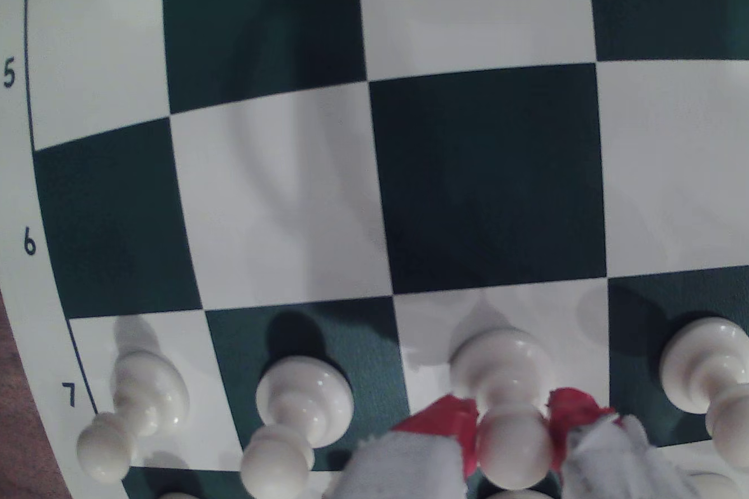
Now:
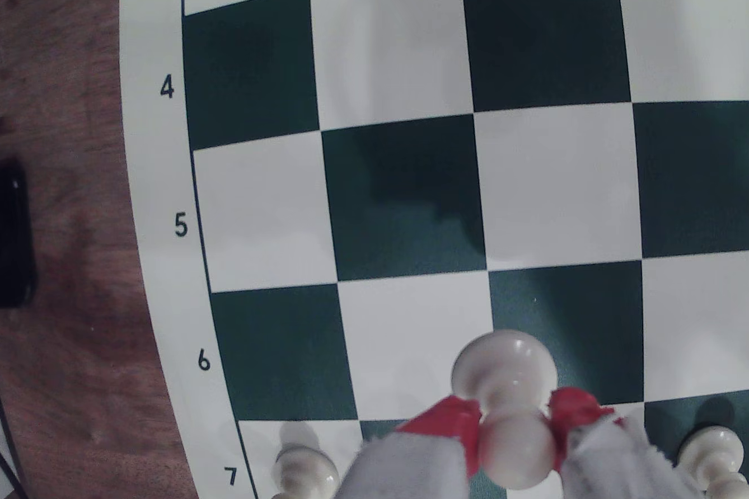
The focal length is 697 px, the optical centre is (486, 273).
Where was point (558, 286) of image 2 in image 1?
[471, 99]
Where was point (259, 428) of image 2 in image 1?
[92, 328]
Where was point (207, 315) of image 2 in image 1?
[31, 180]
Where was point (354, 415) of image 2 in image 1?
[197, 304]
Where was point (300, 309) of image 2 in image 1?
[126, 158]
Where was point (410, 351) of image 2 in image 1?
[262, 204]
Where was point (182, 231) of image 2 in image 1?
[10, 79]
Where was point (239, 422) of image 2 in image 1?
[71, 322]
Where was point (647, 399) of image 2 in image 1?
[612, 273]
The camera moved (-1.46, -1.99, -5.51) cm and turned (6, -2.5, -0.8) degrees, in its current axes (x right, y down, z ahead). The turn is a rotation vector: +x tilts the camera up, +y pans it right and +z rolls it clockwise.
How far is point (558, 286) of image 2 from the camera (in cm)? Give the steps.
Same point in image 1: (471, 99)
Lens distortion: small
With the camera's turn undone = (471, 99) rotated by (-6, 2.5, 0.8) degrees = (503, 175)
Disparity in y = 175 - 286 = -111 px
Pixels from centre = 175 - 273 = -98 px
Depth = (focal length × move down - pixels from centre × move ahead) / disparity = (697 × (-1.99) - (-98) × (-5.51)) / (-111) = (-1387.03 - 539.98) / (-111) = -1927.01 / (-111) = 17.4 cm
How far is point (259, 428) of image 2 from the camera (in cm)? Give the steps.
Same point in image 1: (92, 328)
Lens distortion: too large to triangulate
Depth ≈ 18.0 cm
